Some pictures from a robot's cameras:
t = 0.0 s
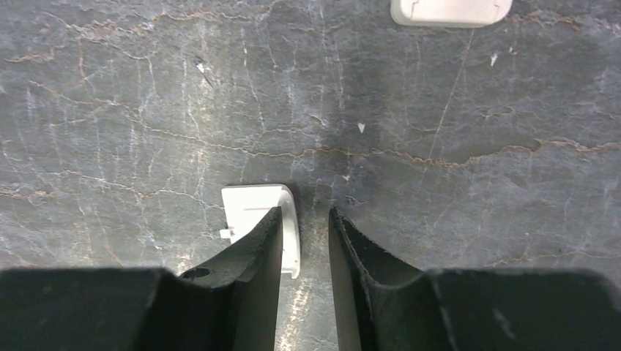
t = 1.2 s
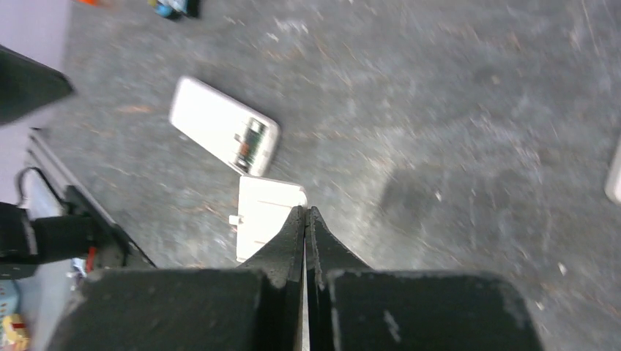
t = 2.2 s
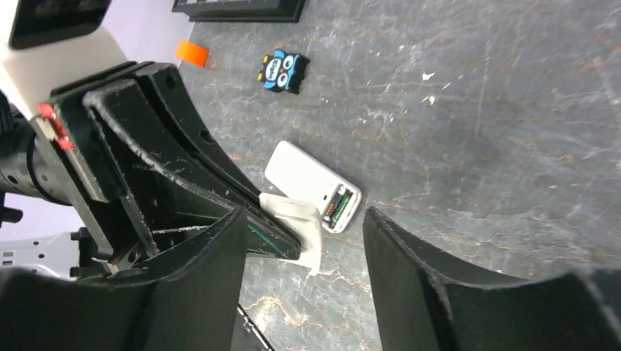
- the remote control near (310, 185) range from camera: 353 millimetres
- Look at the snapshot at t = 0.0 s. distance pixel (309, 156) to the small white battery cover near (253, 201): 35 millimetres
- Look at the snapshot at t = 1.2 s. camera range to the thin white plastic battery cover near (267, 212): 150 millimetres
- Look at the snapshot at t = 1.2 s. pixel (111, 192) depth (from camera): 439 millimetres
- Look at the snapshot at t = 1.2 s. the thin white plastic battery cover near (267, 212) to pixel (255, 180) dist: 16 millimetres
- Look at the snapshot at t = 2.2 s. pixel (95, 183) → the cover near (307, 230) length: 100 millimetres
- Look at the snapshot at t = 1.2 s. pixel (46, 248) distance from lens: 394 millimetres
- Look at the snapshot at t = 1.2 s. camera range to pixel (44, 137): 581 millimetres
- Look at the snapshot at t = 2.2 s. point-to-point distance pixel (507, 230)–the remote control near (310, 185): 189 millimetres
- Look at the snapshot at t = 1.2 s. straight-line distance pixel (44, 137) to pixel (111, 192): 274 millimetres
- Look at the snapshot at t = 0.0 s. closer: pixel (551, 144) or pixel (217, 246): pixel (551, 144)
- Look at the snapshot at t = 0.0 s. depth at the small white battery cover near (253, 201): 152 millimetres
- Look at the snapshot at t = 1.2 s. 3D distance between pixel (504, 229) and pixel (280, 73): 201 millimetres
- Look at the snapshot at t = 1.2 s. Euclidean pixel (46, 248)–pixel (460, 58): 495 millimetres
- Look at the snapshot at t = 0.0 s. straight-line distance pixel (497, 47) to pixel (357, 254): 100 millimetres
